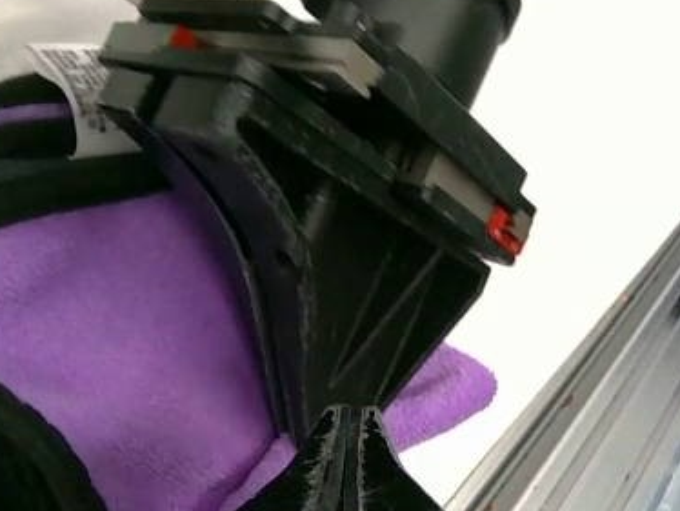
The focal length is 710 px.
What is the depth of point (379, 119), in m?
0.158
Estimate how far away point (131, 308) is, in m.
0.185
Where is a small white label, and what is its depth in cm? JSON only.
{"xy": [73, 66], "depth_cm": 19.2}
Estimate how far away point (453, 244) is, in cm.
18.5
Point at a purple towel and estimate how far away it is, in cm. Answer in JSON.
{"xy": [97, 311], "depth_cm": 17.9}
